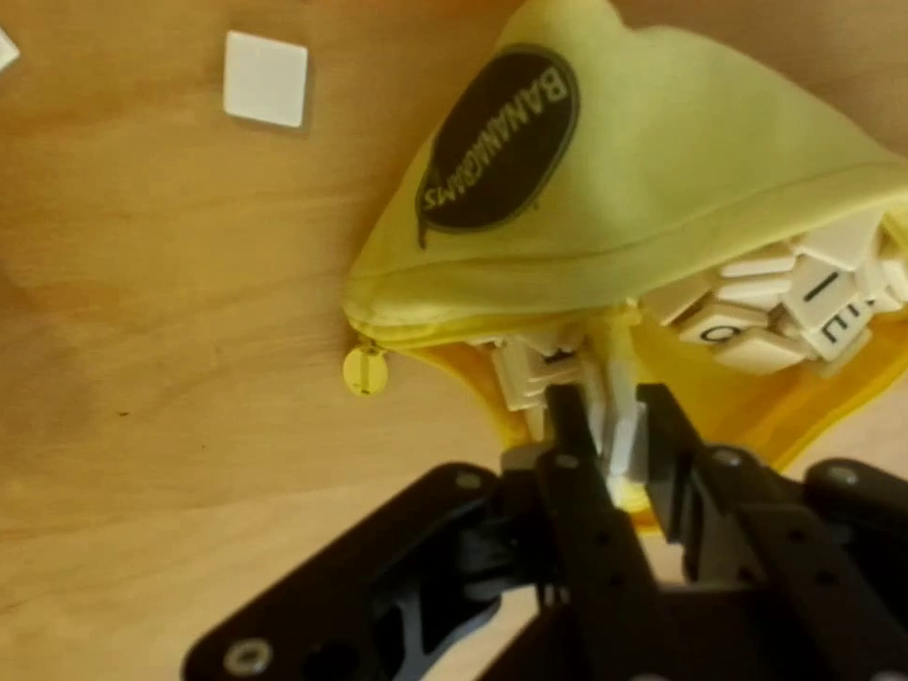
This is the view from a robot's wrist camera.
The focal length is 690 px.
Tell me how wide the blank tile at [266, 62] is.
Around 0.7 inches
